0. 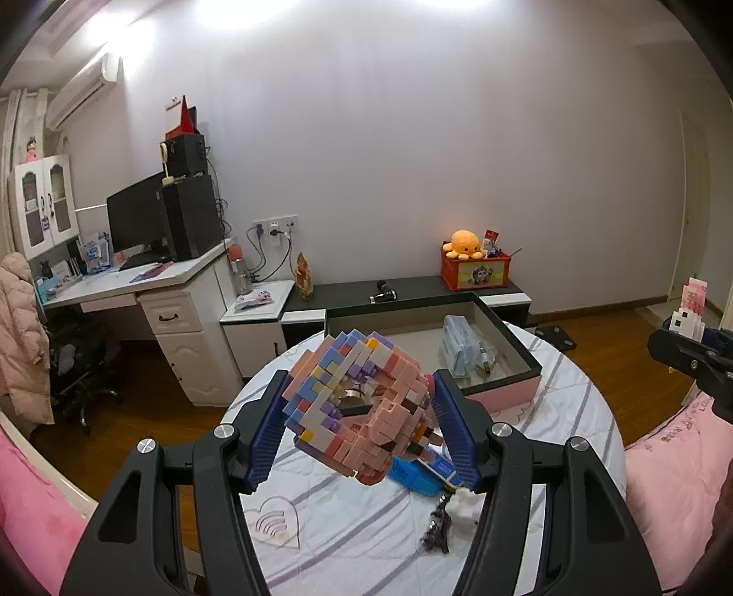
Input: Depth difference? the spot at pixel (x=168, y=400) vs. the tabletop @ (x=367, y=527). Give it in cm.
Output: About 107 centimeters.
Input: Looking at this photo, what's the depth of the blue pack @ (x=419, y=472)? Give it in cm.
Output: About 24 centimeters.
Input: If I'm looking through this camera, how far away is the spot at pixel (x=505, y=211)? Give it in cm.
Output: About 136 centimeters.
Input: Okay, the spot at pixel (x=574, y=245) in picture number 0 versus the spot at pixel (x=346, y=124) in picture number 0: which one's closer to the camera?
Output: The spot at pixel (x=346, y=124) in picture number 0.
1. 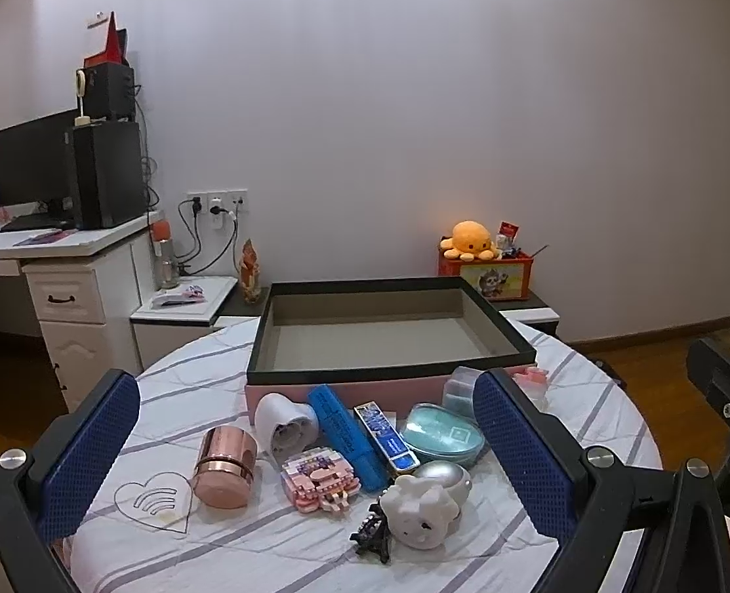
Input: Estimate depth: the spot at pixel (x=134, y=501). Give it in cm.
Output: About 25 centimeters.
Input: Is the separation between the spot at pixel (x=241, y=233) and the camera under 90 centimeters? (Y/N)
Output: N.
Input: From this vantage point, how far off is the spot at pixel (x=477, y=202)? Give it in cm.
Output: About 153 centimeters.
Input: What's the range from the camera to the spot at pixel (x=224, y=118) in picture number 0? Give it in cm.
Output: About 111 centimeters.
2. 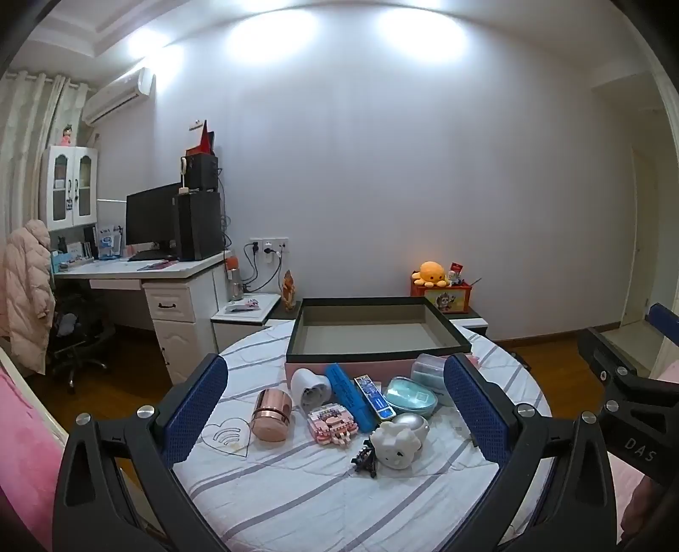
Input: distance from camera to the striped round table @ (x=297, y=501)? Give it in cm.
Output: About 18 centimeters.
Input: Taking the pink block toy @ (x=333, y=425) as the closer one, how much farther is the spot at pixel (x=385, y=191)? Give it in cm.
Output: About 117 centimeters.
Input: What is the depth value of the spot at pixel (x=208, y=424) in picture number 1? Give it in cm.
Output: About 35 centimeters.
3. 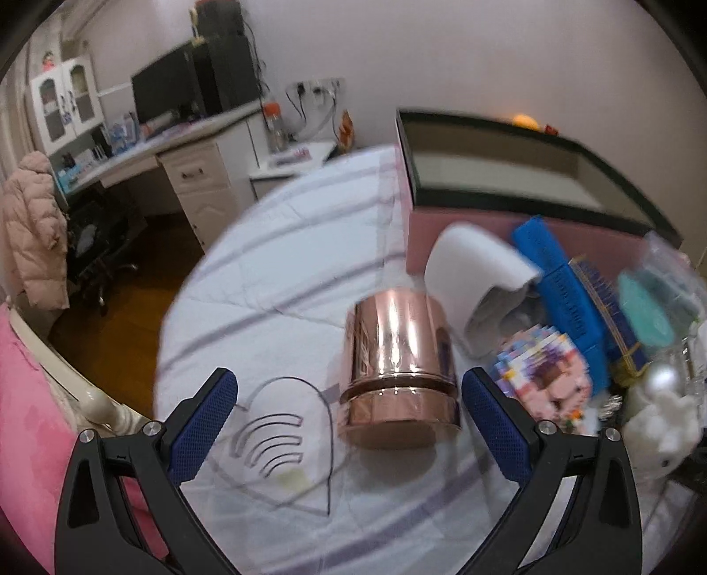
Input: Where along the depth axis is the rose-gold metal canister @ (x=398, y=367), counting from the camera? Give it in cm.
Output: About 8 centimeters.
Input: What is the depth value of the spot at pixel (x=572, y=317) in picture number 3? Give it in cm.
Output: About 10 centimeters.
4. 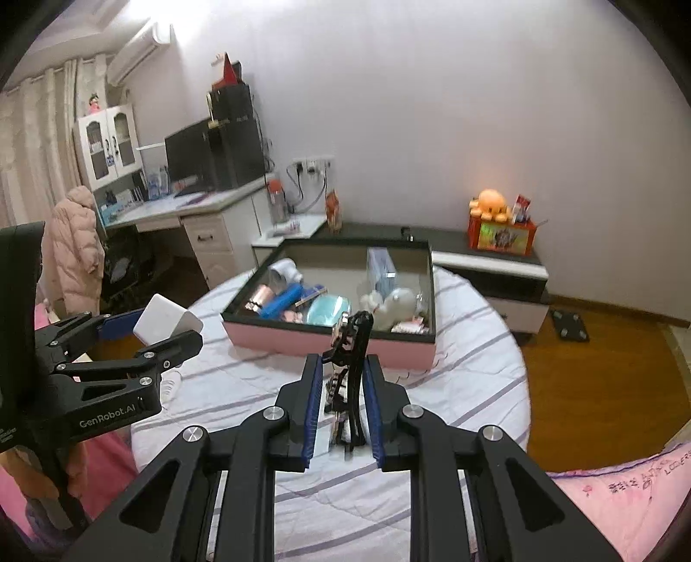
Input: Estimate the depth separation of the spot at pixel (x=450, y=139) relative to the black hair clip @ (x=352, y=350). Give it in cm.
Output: About 94 centimeters.
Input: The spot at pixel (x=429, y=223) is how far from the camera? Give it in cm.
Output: About 136 centimeters.
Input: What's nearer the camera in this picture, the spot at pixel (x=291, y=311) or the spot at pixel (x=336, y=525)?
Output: The spot at pixel (x=336, y=525).
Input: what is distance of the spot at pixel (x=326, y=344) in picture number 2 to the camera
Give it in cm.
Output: About 48 centimeters.
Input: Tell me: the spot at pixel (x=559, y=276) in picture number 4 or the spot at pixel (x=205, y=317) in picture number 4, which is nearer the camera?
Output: The spot at pixel (x=205, y=317) in picture number 4.
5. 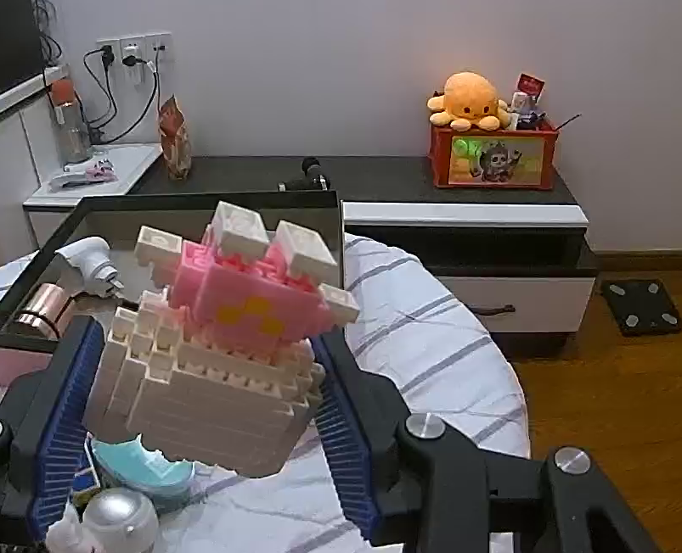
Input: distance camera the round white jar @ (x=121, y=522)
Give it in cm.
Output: About 25 centimeters.
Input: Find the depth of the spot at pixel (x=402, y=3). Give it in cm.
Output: About 126 centimeters.
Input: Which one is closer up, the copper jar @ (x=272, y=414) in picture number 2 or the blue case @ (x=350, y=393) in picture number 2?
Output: The copper jar.
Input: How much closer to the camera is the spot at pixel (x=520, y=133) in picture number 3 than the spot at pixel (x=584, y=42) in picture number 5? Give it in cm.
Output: 102 centimeters.
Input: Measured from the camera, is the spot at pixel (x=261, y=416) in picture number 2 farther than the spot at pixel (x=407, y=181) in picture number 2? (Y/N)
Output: N.
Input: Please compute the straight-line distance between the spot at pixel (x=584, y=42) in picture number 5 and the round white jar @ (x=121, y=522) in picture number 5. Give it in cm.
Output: About 154 centimeters.
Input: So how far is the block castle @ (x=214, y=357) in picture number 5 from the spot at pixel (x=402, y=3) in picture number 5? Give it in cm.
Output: About 139 centimeters.
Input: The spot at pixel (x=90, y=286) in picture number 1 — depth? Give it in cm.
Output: About 99 centimeters.
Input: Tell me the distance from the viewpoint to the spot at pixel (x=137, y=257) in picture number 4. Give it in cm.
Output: About 152 centimeters.
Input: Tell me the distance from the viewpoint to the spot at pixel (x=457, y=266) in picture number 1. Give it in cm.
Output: About 139 centimeters.
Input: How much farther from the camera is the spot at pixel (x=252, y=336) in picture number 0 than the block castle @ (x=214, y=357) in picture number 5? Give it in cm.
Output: 114 centimeters.
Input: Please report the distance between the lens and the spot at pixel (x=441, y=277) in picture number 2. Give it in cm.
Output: About 134 centimeters.
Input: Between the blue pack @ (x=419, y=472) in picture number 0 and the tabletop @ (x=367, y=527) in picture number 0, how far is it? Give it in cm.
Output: About 8 centimeters.
